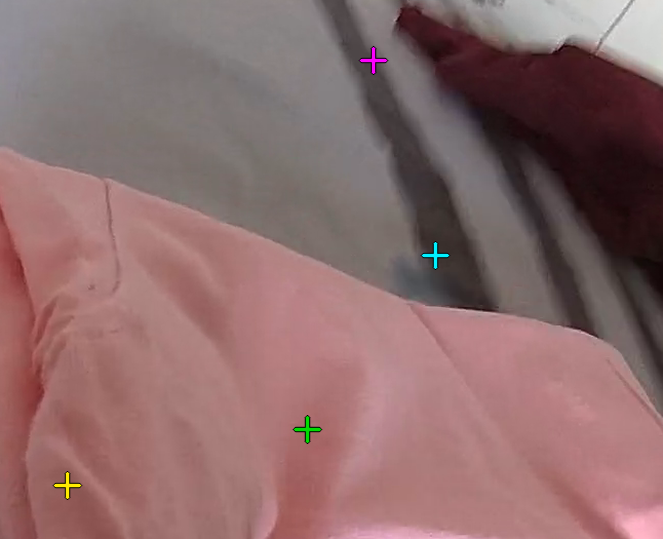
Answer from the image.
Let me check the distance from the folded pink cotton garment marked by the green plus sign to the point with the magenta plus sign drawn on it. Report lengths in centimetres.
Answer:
25 cm
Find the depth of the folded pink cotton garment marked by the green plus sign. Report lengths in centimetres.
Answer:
14 cm
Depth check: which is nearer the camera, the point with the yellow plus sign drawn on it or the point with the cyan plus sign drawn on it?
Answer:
The point with the yellow plus sign drawn on it
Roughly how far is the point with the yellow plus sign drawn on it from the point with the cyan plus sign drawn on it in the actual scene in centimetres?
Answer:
17 cm
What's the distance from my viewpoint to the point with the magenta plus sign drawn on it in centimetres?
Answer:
33 cm
